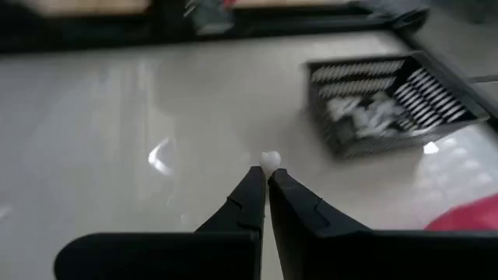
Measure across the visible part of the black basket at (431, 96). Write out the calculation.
Physical span ~ 15.9 cm
Opposite edges: (311, 111), (468, 96)
Apparent span = sqrt((468 - 311)**2 + (111 - 96)**2) = 158 px
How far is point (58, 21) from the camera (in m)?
0.304
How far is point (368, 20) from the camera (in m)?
0.419
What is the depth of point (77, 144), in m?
0.241
